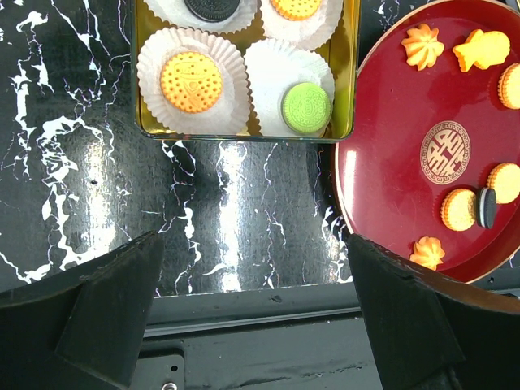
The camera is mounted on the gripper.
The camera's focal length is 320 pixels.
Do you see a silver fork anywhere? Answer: no
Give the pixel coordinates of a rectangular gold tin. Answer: (348,81)
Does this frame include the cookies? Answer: yes
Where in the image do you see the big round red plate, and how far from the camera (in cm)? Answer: (381,171), 33.2 cm
